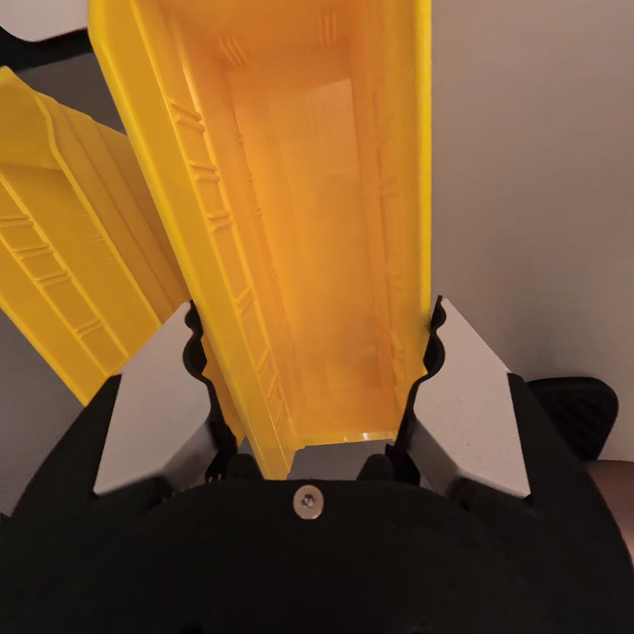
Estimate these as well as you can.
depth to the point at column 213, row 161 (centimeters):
14.0
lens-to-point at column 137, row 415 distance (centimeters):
7.1
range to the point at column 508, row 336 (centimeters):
29.2
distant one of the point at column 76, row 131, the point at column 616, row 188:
point at column 616, row 188
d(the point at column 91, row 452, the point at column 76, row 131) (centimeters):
19.8
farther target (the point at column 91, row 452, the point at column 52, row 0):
point at column 52, row 0
